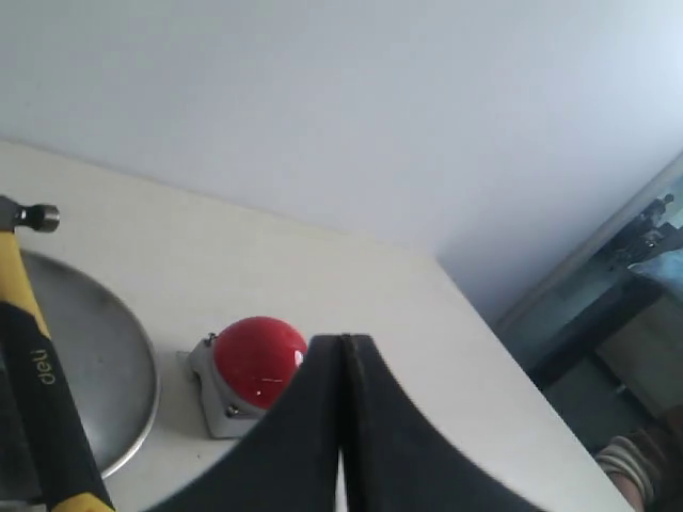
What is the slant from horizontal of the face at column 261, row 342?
Approximately 33°
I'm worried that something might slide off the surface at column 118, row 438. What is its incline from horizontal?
Approximately 27°
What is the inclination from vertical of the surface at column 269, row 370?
Approximately 46°
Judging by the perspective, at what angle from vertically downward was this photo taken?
Approximately 66°
